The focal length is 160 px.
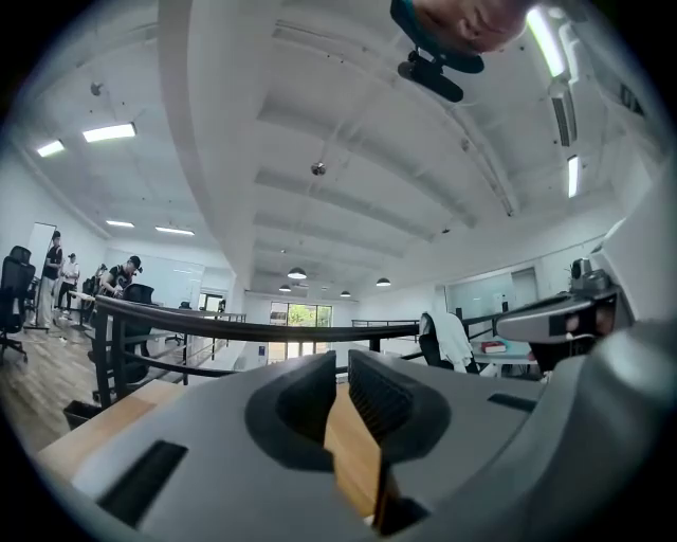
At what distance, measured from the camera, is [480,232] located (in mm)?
3415

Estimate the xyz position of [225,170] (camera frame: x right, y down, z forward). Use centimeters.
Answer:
(-130.4, -117.9, 145.1)

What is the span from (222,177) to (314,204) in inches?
88.71

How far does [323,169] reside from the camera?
178.2 cm

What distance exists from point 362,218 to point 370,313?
369.3 centimetres

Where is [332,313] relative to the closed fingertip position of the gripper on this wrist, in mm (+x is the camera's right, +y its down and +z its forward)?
(-221, 1595, 6070)

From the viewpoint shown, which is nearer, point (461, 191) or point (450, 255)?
point (461, 191)

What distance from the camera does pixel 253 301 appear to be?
5283 millimetres

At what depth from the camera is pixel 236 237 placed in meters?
2.850

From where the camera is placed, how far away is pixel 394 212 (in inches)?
145.92

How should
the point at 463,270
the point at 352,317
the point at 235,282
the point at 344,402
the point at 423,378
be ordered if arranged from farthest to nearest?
the point at 352,317
the point at 235,282
the point at 463,270
the point at 344,402
the point at 423,378

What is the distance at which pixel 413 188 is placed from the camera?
287.9 centimetres

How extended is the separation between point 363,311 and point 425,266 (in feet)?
9.753

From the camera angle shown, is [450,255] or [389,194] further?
[450,255]

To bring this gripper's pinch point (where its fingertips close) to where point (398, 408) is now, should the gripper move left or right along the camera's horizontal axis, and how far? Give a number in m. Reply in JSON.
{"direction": "right", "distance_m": 0.020}

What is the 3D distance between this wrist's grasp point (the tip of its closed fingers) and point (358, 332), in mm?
807

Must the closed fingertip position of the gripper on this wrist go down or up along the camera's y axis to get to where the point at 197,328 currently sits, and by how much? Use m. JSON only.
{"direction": "down", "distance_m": 0.191}

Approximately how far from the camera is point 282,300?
5.615 metres

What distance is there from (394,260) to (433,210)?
2596mm

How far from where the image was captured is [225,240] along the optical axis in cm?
235.4

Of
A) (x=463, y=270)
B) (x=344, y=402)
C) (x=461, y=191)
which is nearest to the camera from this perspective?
(x=344, y=402)

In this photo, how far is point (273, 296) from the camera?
5532 mm

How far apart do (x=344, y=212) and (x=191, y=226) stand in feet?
13.232

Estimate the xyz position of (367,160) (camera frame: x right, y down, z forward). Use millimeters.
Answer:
(464, -1763, 2199)

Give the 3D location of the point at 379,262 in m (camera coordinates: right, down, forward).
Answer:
(1.584, -0.391, 6.036)

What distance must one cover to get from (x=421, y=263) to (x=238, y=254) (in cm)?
521.9

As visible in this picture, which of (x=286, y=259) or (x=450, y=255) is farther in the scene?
(x=286, y=259)
